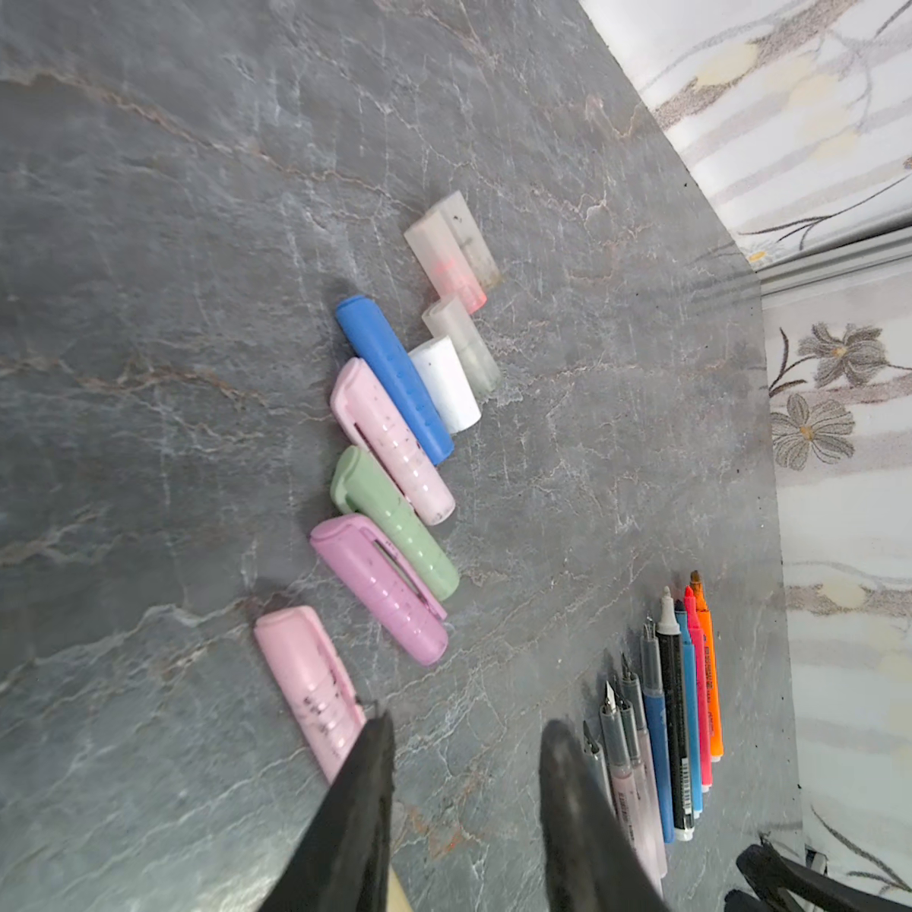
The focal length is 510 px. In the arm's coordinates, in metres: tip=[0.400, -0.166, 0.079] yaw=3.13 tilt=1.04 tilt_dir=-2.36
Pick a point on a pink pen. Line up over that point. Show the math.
Pink pen: pixel (363, 410)
Where the gripper would land: (306, 694)
Offset right in the picture ~ 0.015 m
Offset up in the picture ~ 0.072 m
Picture right, in the arm's axes = (cos(yaw), sin(yaw)) = (cos(3.13), sin(3.13)) = (-1.000, 0.012)
Picture up, in the arm's axes = (-sin(yaw), cos(yaw)) = (-0.012, -1.000)
Move = offset right * picture right + offset up * picture up = 0.015 * (-1.000, 0.012) + 0.072 * (-0.012, -1.000) = (-0.016, -0.072) m
Target = tip + move = (0.400, -0.166) + (-0.016, -0.072) = (0.384, -0.238) m
Distance to move = sqrt((-0.016)**2 + (-0.072)**2) = 0.074 m
Lined up before moving (within 0.02 m)? 0.074 >= 0.02, so no
